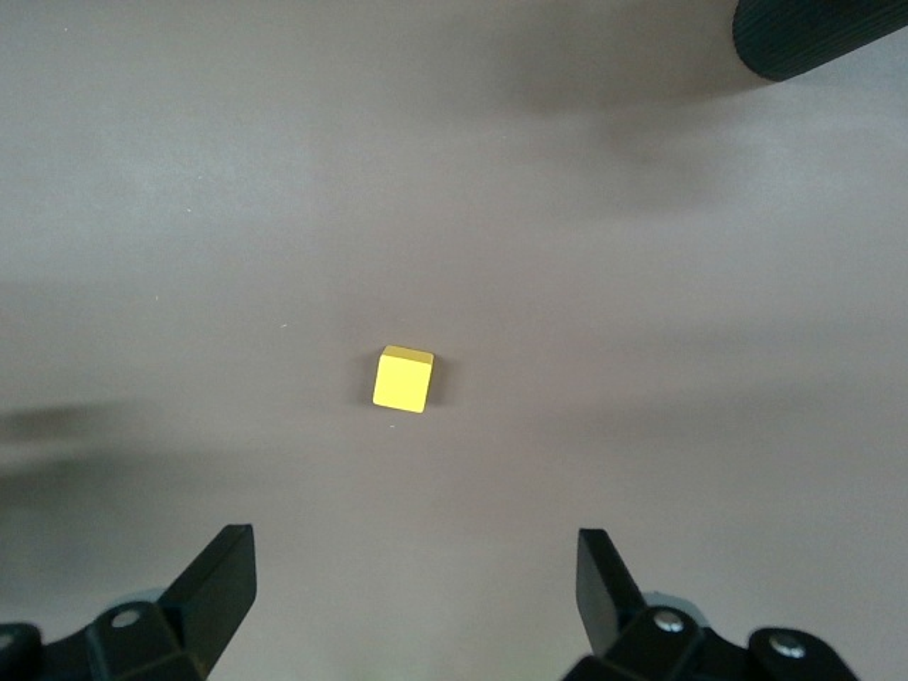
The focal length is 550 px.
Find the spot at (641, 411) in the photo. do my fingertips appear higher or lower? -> lower
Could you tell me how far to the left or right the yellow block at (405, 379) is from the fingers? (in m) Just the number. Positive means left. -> 0.036
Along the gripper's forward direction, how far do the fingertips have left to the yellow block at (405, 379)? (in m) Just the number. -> 0.361
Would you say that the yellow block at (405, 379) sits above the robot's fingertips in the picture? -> yes
